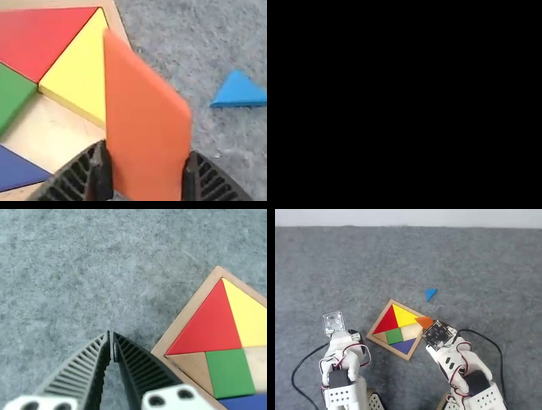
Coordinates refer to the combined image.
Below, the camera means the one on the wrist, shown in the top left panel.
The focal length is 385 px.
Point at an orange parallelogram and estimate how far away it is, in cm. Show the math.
Position in the image: (145, 139)
Endpoints: (106, 133), (191, 131)
Size in the image = √((191 - 106)² + (133 - 131)²) = 85 px
Physical size ≈ 3.0 cm
Distance from the camera = focal length × physical size / size in the image = 385 × 3.0 / 85 = 13.6 cm
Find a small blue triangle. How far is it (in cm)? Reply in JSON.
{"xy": [239, 91], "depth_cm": 25.5}
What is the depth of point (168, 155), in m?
0.129
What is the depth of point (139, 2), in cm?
28.2
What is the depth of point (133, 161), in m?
0.135
